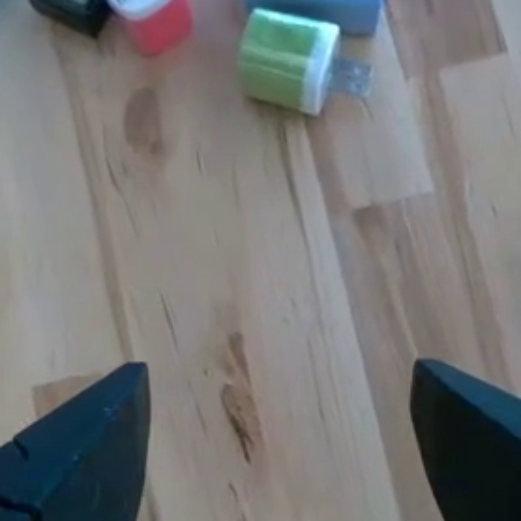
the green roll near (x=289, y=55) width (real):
3.6 cm.
